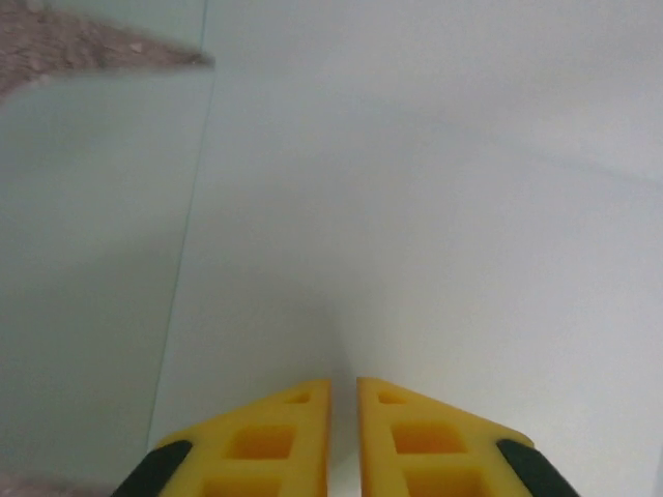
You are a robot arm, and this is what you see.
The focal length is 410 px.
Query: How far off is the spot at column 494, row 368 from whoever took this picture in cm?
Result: 11.0cm from the camera.
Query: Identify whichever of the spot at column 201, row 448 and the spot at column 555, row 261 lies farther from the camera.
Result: That's the spot at column 555, row 261.
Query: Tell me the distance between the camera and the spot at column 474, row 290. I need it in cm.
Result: About 10.8cm.
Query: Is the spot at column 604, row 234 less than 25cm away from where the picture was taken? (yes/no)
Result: Yes.
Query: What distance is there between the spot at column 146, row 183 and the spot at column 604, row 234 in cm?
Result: My estimate is 12.2cm.
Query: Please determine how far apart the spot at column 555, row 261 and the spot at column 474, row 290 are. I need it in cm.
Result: Straight line: 2.4cm.
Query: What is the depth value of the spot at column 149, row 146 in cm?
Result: Around 9.8cm.
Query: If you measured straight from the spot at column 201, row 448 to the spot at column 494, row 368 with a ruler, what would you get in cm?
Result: About 8.0cm, straight-line.
